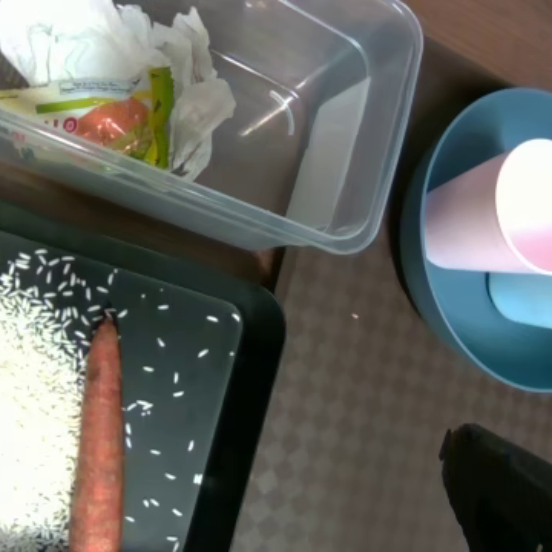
the blue plate near (x=538, y=359) side relative to gripper (left/right): right
distance camera to the blue plate near (x=538, y=359): 0.34 meters
